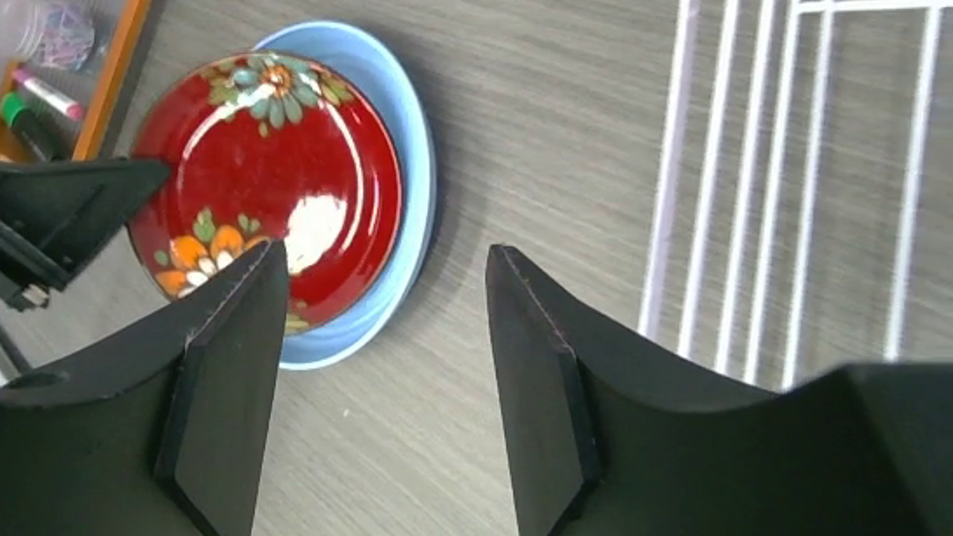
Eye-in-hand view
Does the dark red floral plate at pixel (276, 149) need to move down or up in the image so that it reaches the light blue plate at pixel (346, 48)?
up
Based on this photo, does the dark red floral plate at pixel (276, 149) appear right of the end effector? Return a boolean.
False
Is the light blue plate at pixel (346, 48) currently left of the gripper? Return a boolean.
True
